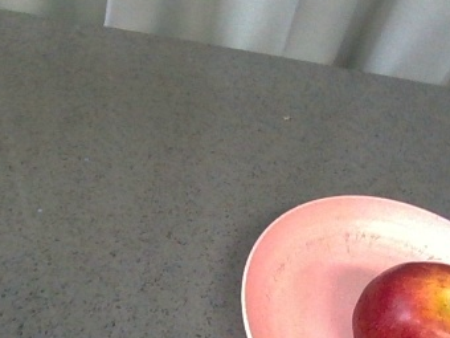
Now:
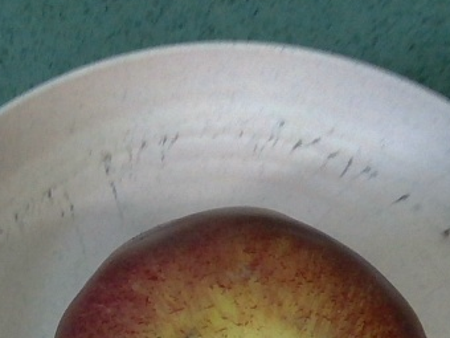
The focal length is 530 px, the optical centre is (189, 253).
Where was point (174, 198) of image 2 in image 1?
[373, 260]
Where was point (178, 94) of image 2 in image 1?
[384, 220]
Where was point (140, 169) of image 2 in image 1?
[360, 244]
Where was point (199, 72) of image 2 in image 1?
[396, 214]
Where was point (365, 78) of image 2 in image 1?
out of view
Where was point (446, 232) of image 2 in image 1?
out of view
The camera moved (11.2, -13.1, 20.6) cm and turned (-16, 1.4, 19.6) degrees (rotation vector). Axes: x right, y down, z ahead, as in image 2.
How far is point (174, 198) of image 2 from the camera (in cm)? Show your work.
Match in image 1: (373, 260)
Lens distortion: small
Corrected for the turn = (373, 260) rotated by (16, -1.4, -19.6) degrees = (333, 48)
Disparity in x = 333 - 174 = 159 px
Pixels from centre = 333 - 189 = 144 px
Depth = (focal length · move right - pixels from centre · move ahead) / disparity = (530 · 11.2 - 144 · 20.6) / 159 = (5936 - 2966.4) / 159 = 2969.6 / 159 = 18.7 cm
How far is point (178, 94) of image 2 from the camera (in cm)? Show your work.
Match in image 1: (384, 220)
Lens distortion: small
Corrected for the turn = (384, 220) rotated by (16, -1.4, -19.6) degrees = (334, 1)
Disparity in x = 334 - 178 = 156 px
Pixels from centre = 334 - 189 = 145 px
Depth = (focal length · move right - pixels from centre · move ahead) / disparity = (530 · 11.2 - 145 · 20.6) / 156 = (5936 - 2987) / 156 = 2949 / 156 = 18.9 cm
